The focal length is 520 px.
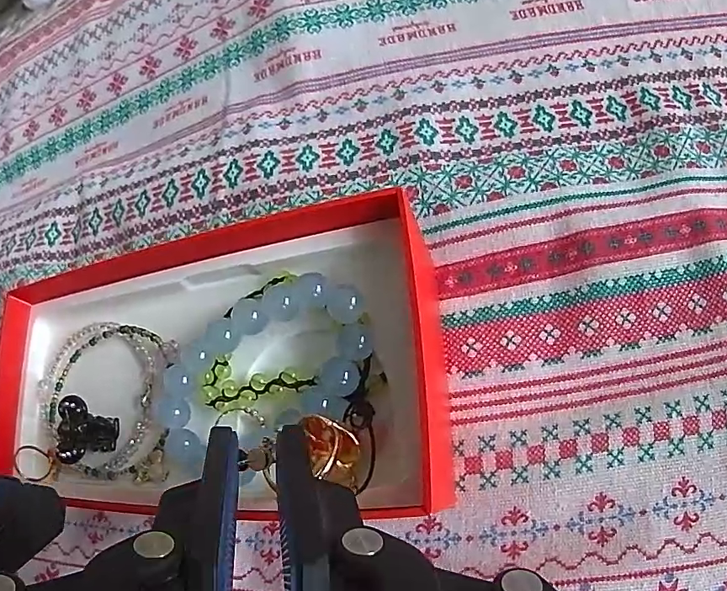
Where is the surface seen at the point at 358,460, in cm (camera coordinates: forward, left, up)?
(15.5, 0.0, -5.1)

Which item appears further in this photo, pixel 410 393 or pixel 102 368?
pixel 102 368

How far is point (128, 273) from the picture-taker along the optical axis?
0.203 meters

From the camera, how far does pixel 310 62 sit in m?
0.274

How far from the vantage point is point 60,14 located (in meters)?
0.364

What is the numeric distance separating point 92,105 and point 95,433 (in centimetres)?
26.8

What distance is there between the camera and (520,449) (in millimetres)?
182

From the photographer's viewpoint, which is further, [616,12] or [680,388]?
[616,12]

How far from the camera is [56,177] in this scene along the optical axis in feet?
1.093

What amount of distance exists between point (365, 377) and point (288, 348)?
0.099 feet

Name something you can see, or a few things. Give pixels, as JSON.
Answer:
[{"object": "gold ring", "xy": [336, 446]}]

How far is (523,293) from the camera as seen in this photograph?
203mm

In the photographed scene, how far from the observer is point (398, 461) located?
153mm

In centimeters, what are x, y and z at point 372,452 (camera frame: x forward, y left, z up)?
(15.7, -0.4, -4.8)

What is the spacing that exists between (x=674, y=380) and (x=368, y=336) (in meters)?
0.119

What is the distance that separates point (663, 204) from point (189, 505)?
8.12 inches

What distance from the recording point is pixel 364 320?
172 mm

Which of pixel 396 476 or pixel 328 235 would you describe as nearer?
pixel 396 476
